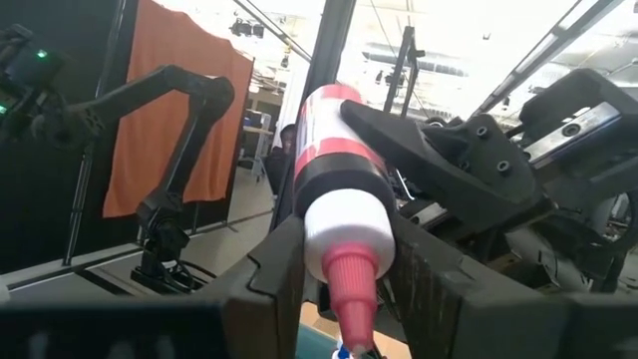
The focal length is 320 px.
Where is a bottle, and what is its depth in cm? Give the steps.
Position in the image: (344, 195)
Opposite edges: (304, 220), (389, 220)
Size in the image = 389 - 304 = 85 px
Actual size ~ 2.5 cm
Depth = focal length * actual size / size in the image = 320 * 2.5 / 85 = 9.4 cm
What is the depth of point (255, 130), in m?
4.522
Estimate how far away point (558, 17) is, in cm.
263.3
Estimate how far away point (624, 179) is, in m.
0.125
